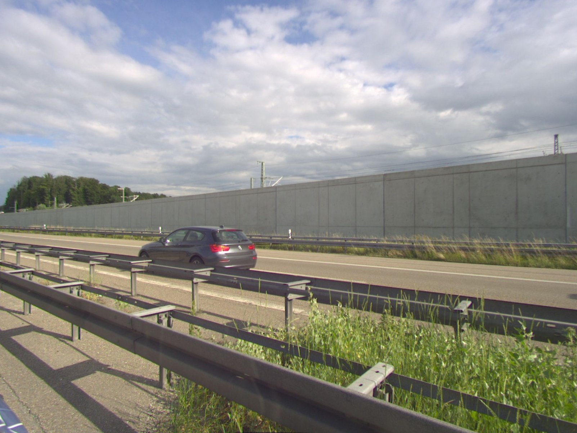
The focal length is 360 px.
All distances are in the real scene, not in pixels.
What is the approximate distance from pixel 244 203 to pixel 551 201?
23375mm

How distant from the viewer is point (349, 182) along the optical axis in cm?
2744

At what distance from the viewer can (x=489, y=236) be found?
71.2ft

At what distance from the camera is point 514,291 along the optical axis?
8.64m

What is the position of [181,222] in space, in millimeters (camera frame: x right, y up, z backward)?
(-12267, -619, -40547)

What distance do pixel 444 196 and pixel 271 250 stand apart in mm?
18648

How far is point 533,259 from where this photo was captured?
15.3 meters

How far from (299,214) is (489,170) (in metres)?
14.1

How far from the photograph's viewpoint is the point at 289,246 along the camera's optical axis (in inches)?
301

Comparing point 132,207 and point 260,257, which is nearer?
point 260,257

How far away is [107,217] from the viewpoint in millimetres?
50489

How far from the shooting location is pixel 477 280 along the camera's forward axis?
10378mm

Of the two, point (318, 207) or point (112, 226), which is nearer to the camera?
point (318, 207)

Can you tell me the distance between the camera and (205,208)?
38.1 m

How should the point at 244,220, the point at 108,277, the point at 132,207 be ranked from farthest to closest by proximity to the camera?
1. the point at 132,207
2. the point at 244,220
3. the point at 108,277

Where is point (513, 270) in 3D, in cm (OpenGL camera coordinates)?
(795, -187, -1314)

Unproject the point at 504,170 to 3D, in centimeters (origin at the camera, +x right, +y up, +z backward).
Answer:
(1237, 257, -2126)

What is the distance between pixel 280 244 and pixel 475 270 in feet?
28.5

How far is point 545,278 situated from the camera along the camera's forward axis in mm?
11084

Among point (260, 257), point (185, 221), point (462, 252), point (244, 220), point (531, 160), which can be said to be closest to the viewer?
point (260, 257)

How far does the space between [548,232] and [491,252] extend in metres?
6.29

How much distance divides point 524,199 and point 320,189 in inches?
531

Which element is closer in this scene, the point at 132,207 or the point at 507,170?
the point at 507,170
